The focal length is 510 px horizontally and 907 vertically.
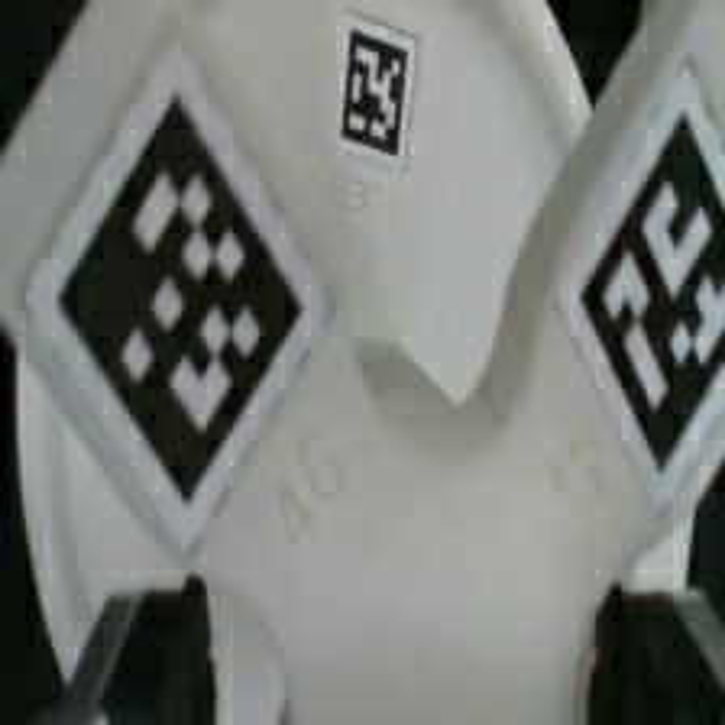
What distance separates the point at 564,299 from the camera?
0.068m

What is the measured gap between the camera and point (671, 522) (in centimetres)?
7.3

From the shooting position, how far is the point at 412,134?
18.1 centimetres

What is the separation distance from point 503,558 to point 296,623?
0.094 ft

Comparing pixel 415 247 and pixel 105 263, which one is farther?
pixel 415 247

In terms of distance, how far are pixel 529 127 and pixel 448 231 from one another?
0.118 ft

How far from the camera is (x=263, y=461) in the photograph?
6.5cm

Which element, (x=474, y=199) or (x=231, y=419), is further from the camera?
(x=474, y=199)

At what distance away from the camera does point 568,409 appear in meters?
0.070

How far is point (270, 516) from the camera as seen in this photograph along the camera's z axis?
0.066m

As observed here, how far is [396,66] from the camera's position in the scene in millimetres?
178

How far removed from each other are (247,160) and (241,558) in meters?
0.028

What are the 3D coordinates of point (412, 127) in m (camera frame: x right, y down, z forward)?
(0.016, -0.046, 0.181)

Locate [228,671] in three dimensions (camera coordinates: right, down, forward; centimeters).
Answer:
(-5.1, 6.5, 18.8)

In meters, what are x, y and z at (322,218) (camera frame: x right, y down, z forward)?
(-0.016, -0.027, 0.179)

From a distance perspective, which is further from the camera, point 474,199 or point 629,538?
point 474,199

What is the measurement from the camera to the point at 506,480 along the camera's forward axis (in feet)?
0.228

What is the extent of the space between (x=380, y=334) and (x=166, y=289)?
0.419 ft

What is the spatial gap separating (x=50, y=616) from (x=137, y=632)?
0.118m

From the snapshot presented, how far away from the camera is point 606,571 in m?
0.073

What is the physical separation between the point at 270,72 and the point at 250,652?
117 mm
